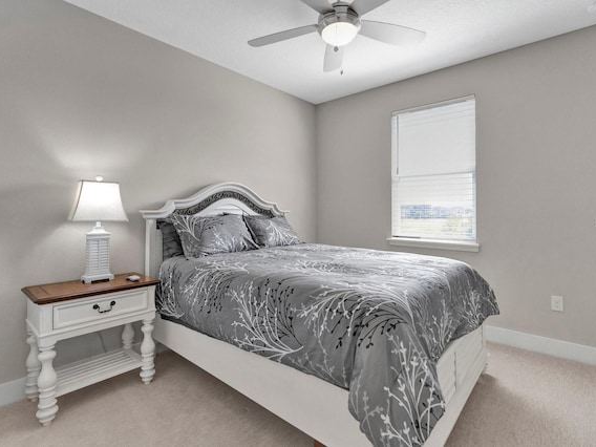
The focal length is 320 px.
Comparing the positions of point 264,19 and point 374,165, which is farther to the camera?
point 374,165

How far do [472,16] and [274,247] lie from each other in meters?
2.37

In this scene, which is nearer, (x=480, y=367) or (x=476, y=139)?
(x=480, y=367)

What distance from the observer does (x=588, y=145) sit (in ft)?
8.15

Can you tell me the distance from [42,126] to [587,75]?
399 cm

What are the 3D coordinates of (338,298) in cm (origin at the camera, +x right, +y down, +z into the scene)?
(17, 32, 137)

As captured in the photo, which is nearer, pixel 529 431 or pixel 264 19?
pixel 529 431

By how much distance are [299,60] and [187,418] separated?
301 cm

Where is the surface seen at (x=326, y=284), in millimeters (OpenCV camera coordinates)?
(135, 286, 1493)

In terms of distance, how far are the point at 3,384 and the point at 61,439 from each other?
27.0 inches

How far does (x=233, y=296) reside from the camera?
69.6 inches

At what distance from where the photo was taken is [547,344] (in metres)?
2.65

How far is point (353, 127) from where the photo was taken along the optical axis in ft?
13.0

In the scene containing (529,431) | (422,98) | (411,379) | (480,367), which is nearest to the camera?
(411,379)

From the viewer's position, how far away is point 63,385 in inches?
73.0

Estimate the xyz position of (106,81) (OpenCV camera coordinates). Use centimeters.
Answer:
(-144, -107, 240)

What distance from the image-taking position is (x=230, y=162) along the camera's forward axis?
3315mm

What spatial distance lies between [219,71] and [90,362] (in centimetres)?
272

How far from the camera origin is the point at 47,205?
2.13 meters

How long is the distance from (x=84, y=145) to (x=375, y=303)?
2.28m

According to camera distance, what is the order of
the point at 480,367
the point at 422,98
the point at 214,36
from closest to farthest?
the point at 480,367 → the point at 214,36 → the point at 422,98

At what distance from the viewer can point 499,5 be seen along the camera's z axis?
2.24m

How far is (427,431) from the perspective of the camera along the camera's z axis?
3.58ft
